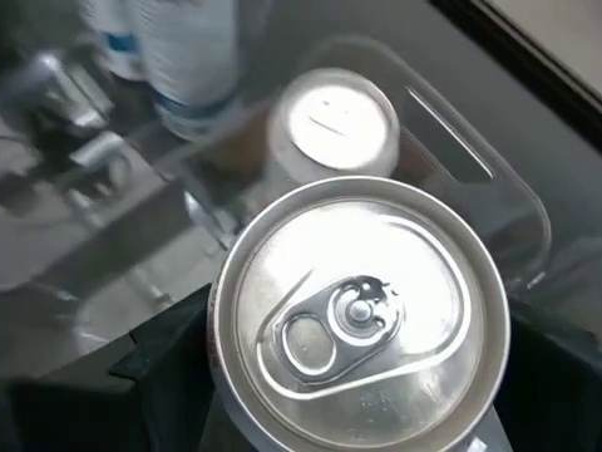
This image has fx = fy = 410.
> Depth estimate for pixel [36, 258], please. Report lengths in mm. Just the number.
278
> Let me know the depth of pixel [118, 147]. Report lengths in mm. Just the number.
317
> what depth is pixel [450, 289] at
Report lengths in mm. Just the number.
84
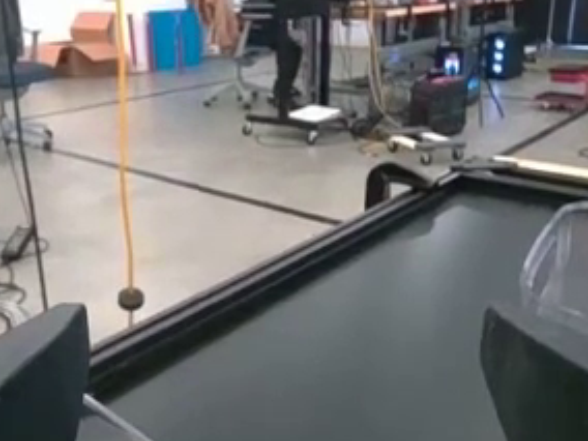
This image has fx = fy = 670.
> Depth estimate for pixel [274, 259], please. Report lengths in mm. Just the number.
555
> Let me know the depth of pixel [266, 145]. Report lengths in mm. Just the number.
3499
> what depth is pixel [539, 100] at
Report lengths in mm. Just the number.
3874
